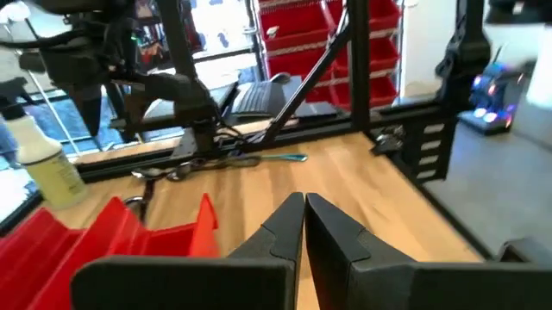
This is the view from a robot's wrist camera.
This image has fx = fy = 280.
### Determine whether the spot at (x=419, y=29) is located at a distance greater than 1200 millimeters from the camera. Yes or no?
yes

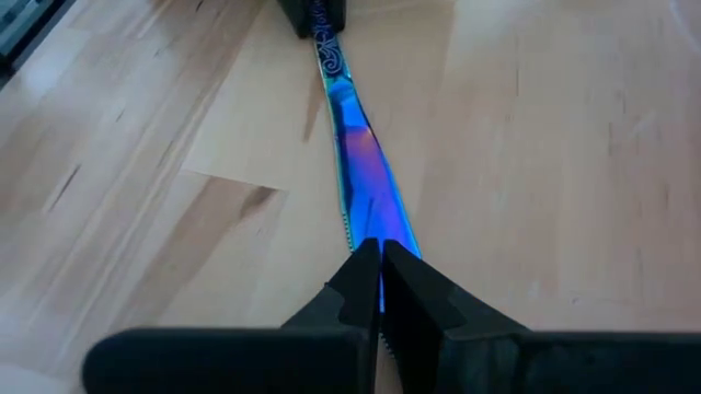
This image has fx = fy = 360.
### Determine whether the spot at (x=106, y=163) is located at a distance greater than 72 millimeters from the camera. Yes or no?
yes

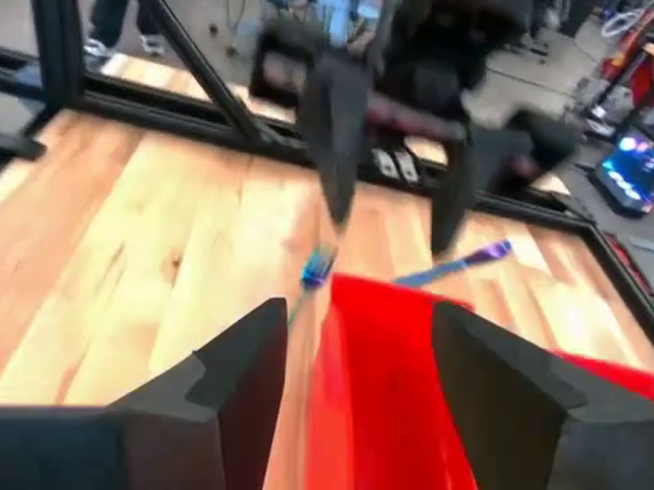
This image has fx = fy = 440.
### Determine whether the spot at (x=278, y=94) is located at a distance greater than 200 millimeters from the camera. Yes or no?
yes

